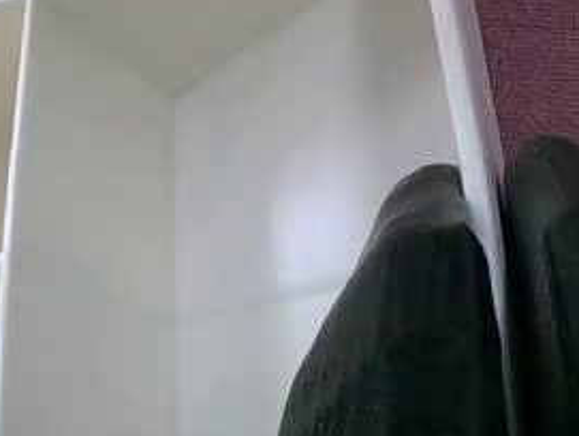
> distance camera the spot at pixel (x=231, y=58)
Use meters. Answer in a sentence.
In this image, the depth of the spot at pixel (x=231, y=58) is roughly 0.170 meters.
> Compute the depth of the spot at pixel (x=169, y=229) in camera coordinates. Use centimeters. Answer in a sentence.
Looking through the camera, the spot at pixel (x=169, y=229) is about 16.3 centimeters away.
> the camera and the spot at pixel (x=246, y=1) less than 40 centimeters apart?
yep
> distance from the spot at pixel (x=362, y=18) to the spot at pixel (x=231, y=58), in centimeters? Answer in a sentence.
As the crow flies, the spot at pixel (x=362, y=18) to the spot at pixel (x=231, y=58) is 2.8 centimeters.
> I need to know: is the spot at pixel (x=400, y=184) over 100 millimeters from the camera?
nope
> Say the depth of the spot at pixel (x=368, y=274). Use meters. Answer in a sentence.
In camera coordinates, the spot at pixel (x=368, y=274) has a depth of 0.072 meters.
